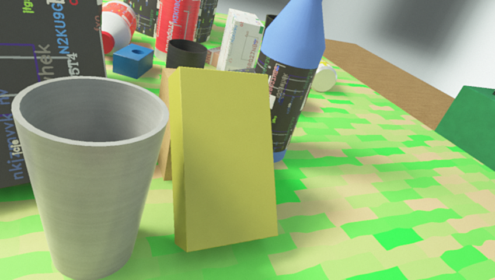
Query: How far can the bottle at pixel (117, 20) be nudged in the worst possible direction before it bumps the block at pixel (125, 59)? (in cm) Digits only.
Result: 0.6
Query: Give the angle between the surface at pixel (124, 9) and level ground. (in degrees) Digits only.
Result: 25
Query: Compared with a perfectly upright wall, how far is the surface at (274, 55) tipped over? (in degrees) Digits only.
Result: 0
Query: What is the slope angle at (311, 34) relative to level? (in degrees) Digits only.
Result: 64
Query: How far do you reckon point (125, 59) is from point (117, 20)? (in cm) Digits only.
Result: 7.8
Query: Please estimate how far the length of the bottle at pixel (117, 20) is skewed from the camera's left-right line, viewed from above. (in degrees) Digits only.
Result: 81
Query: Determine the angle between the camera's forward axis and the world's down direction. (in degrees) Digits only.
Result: 60
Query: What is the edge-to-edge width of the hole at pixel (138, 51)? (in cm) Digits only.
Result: 1.8
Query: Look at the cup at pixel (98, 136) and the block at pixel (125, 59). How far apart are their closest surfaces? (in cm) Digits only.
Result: 26.8
